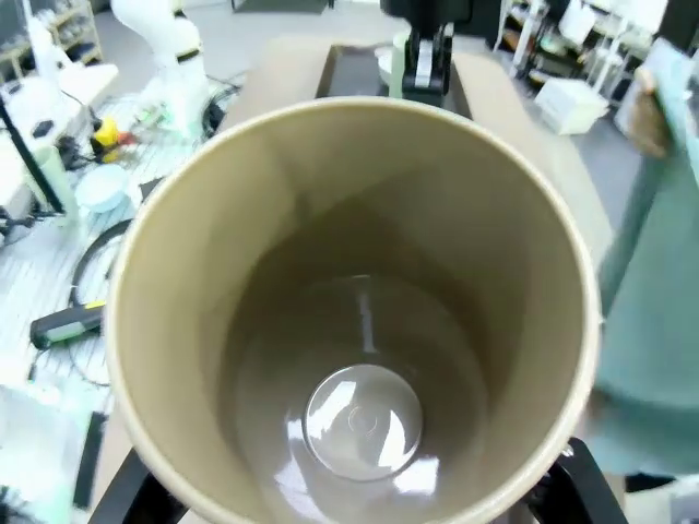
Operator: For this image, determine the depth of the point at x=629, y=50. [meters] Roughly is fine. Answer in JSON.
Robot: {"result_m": 2.19}
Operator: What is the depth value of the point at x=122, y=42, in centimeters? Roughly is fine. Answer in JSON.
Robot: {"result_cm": 277}
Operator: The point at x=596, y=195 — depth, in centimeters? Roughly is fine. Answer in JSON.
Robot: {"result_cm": 196}
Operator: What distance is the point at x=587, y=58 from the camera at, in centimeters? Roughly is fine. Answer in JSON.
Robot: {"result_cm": 228}
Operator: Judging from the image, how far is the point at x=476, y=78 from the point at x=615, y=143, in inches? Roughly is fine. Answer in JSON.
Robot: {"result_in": 89}
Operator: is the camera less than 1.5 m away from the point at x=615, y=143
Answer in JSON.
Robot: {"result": false}
